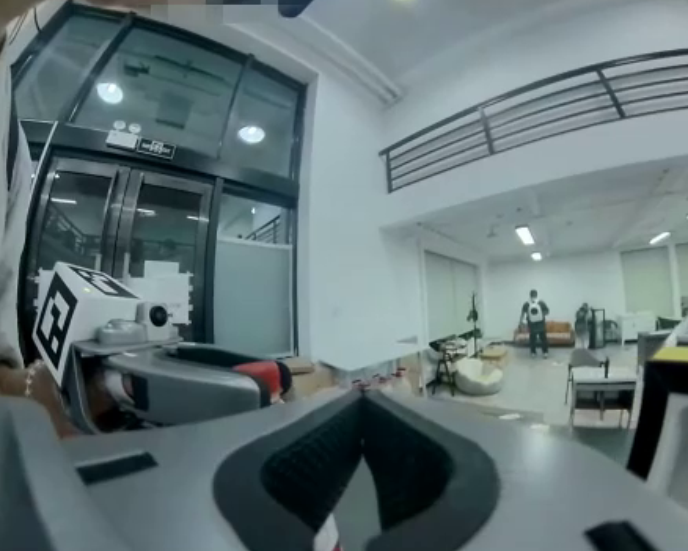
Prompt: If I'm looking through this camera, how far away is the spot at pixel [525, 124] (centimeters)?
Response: 195.3

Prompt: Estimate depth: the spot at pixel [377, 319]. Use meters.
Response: 3.165

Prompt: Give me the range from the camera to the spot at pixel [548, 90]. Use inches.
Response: 66.2

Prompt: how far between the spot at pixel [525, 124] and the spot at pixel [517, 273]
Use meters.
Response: 5.164

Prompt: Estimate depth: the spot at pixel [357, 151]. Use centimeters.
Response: 316.9

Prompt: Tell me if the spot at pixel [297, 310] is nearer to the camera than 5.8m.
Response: Yes.

